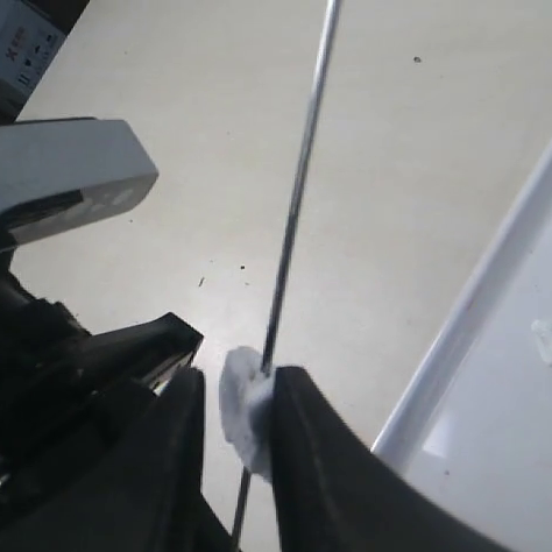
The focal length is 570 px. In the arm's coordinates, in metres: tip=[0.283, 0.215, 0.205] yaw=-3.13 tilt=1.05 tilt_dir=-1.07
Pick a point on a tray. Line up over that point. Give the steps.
Tray: at (525, 443)
Where the gripper would land: (530, 508)
Gap right in the image ≈ 0.004 m
Gap up in the image ≈ 0.029 m
Image right, in the arm's axes = (cos(yaw), sin(yaw)) = (cos(-3.13), sin(-3.13)) = (-1.000, -0.012)
Image up, in the arm's axes = (-sin(yaw), cos(yaw)) = (0.012, -1.000)
Move = gap right * image right + gap up * image up = 0.004 * (-1.000, -0.012) + 0.029 * (0.012, -1.000) = (-0.004, -0.029) m
Goal = tip + move = (0.283, 0.215) + (-0.004, -0.029) = (0.279, 0.186) m
Distance to move = sqrt((-0.004)^2 + (-0.029)^2) = 0.029 m
Lined up to begin with (within 0.02 m)? 0.029 >= 0.02, so no
